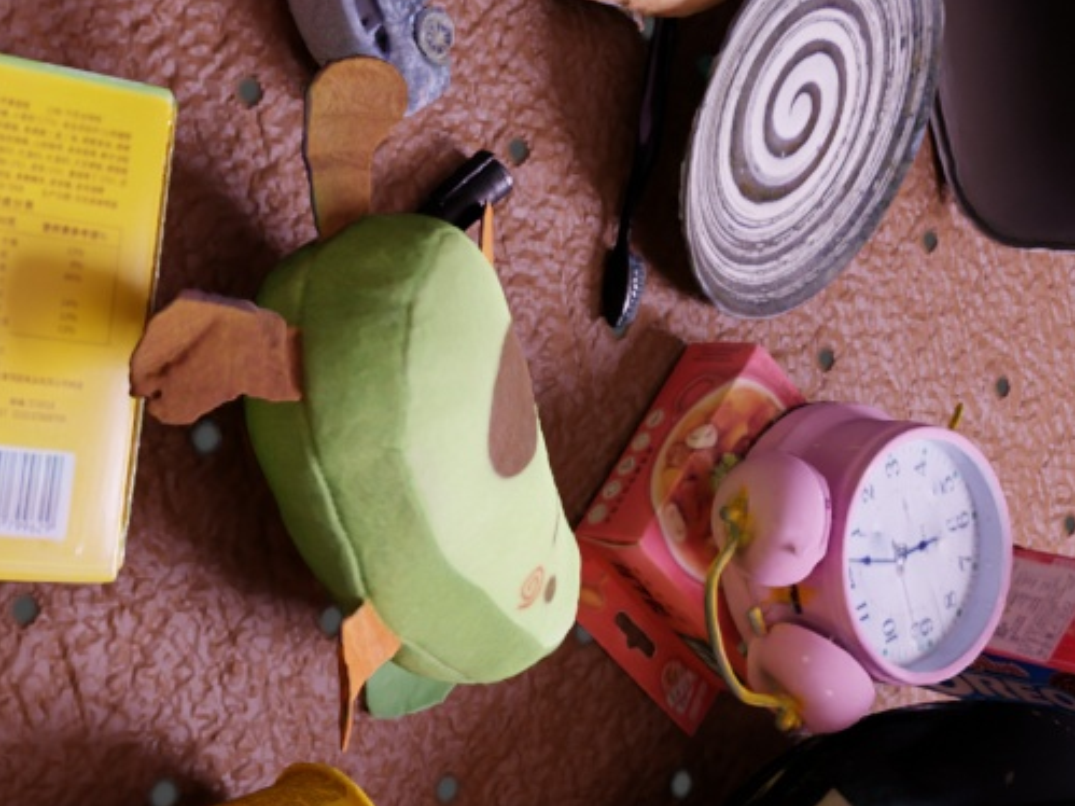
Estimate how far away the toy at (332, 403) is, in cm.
67.3
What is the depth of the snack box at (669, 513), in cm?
81.6
